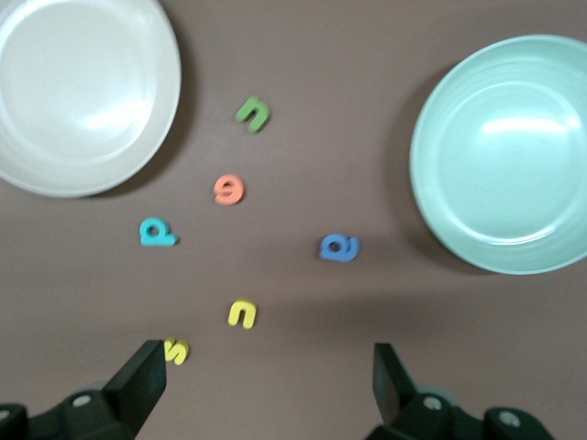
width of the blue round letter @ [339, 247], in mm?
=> Best guess: 25 millimetres.
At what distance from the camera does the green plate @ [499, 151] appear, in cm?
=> I'd estimate 31.7 centimetres.
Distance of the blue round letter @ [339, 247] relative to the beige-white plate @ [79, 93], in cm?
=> Approximately 27.2 centimetres.
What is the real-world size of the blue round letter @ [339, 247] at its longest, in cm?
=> Looks like 3.6 centimetres.
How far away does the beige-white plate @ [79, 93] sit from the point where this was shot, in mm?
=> That's 313 millimetres.
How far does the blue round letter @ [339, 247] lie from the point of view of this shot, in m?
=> It's roughly 0.329 metres from the lens.
